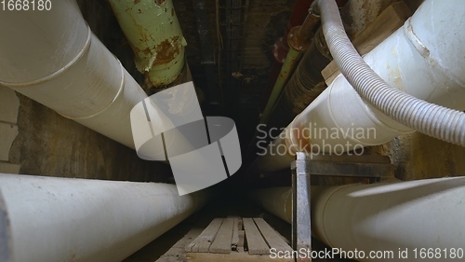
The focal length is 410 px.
I'm wondering whether the green painted pipe near (281, 82) is less wide than 0.1 feet. Write 1 for yes and 0 for no.
0

I'm wondering whether the wooden beam near (272, 236) is less wide than 0.5 feet. Write 1 for yes and 0 for no.
1

What's the camera's distance to the wooden beam near (272, 236)? Roughly is fine.
9 feet.

Please compute the straight-line distance between the green painted pipe near (281, 82) and the wooden beam near (272, 236). Roughly is fine.
5 feet.

